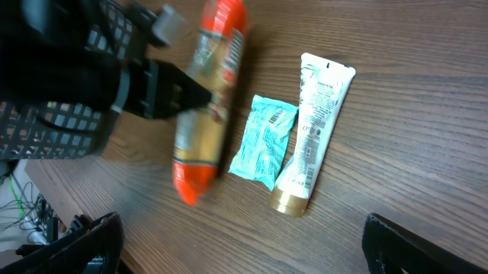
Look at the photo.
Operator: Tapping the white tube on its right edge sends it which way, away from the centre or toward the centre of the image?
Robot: toward the centre
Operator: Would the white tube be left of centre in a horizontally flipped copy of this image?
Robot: yes
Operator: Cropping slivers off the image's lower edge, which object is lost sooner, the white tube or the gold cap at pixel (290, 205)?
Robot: the gold cap
